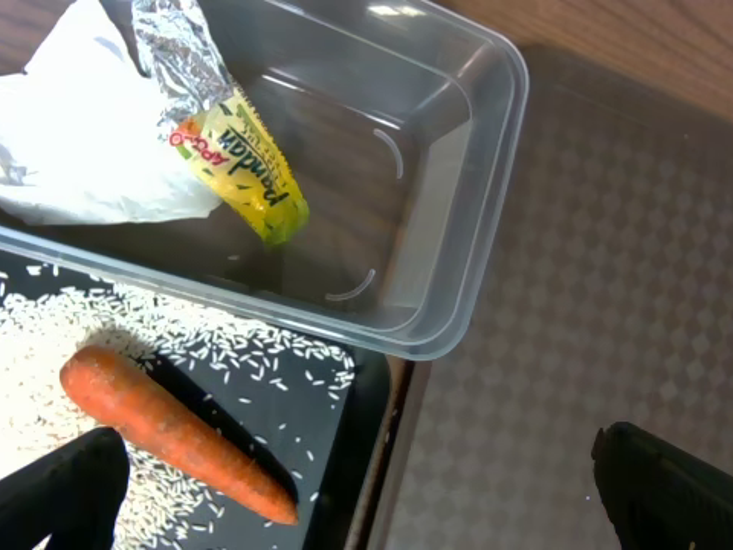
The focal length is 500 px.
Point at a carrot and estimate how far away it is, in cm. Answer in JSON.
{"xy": [112, 390], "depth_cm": 21.9}
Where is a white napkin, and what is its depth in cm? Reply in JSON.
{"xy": [48, 130], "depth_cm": 23.2}
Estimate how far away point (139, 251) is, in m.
0.250
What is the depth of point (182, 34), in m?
0.207
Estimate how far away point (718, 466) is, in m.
0.323
